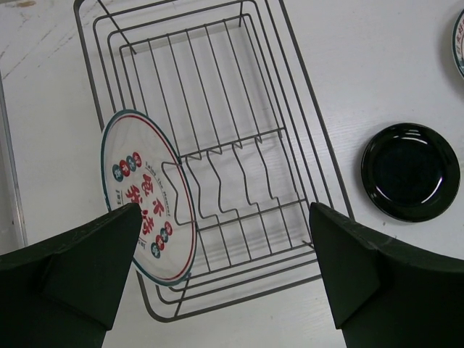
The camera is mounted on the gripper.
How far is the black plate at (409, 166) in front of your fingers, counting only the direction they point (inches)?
7.9
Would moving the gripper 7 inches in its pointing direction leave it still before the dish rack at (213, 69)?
Yep.
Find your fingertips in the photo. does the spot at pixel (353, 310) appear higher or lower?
Lower.
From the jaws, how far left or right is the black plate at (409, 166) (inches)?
10.8 to the right
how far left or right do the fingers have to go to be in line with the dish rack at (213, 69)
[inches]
1.0 to the left
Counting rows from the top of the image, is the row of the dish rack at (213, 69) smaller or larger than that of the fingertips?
Smaller.
